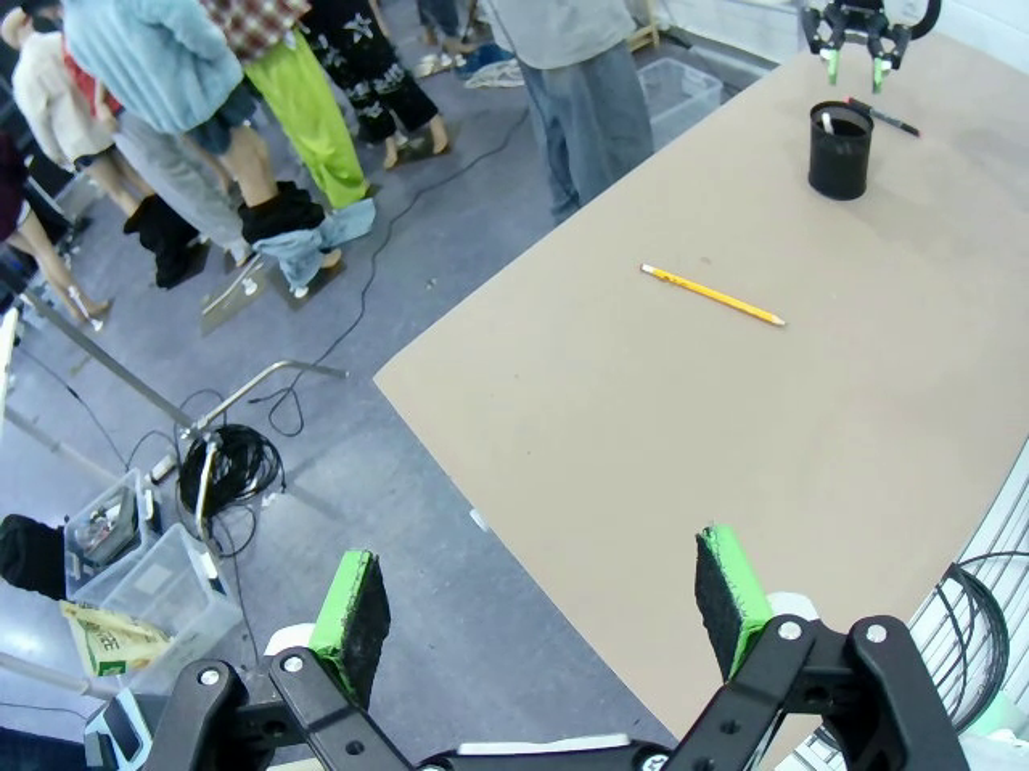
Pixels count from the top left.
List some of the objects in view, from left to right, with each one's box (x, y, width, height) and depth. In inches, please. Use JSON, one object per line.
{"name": "metal stand", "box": [5, 406, 116, 79], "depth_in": 57.8}
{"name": "metal stand", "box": [23, 289, 324, 151], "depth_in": 69.0}
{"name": "clear plastic bin", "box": [64, 469, 94, 135], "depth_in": 67.1}
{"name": "clothed mannequin", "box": [64, 0, 278, 296], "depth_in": 49.7}
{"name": "clear plastic bin", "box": [100, 524, 143, 170], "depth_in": 65.1}
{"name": "coiled black cable", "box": [178, 424, 108, 95], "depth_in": 73.6}
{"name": "clothed mannequin", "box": [201, 0, 167, 209], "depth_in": 72.6}
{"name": "clothed mannequin", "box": [302, 0, 147, 169], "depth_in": 79.3}
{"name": "clear plastic bin", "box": [638, 58, 84, 91], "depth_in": 88.0}
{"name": "black pen cup", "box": [809, 101, 64, 100], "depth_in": 22.9}

